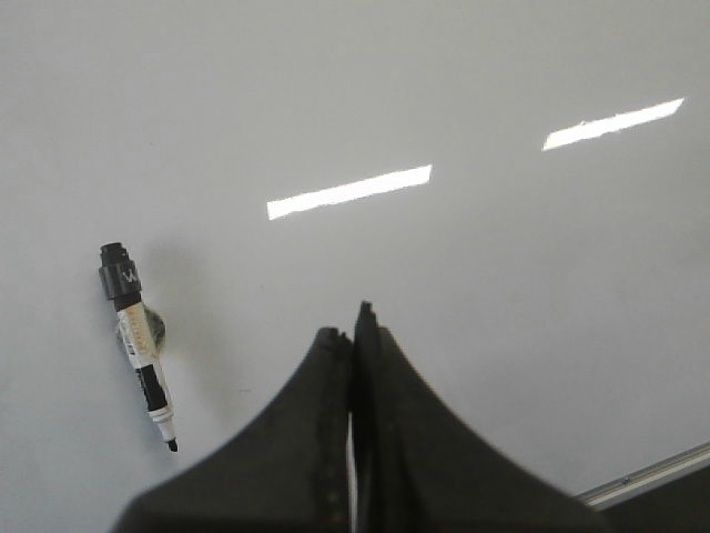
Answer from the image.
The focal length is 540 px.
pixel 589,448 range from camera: 42.5 centimeters.
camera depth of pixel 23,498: 35.1 centimeters.
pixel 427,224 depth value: 41.2 centimeters.
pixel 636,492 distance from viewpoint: 43.2 centimeters.
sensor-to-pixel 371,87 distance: 41.0 centimeters.
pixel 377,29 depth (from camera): 41.4 centimeters.
